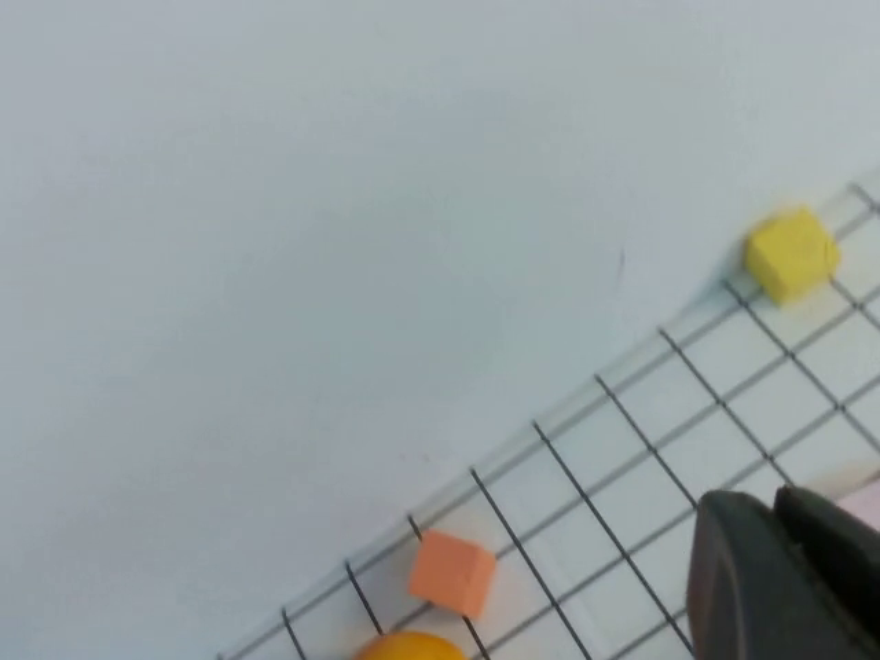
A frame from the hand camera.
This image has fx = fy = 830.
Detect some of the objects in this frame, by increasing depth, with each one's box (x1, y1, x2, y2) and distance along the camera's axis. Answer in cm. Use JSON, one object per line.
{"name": "orange cube", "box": [408, 531, 496, 619], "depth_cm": 48.2}
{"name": "yellow cube", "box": [744, 206, 840, 304], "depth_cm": 52.5}

